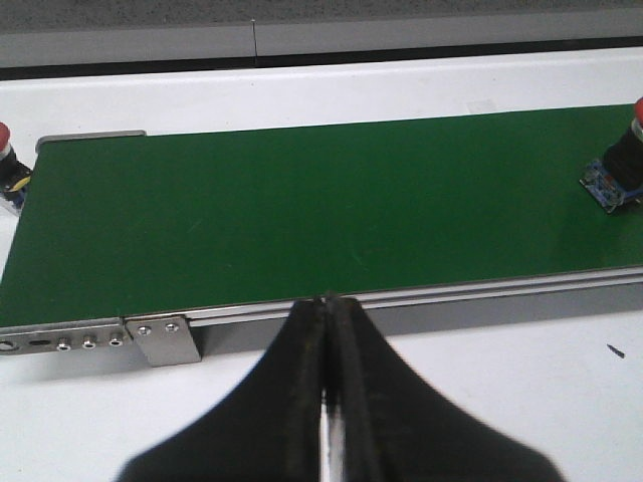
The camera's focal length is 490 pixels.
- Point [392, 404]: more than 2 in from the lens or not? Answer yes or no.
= Yes
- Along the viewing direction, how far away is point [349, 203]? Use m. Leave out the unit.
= 0.340
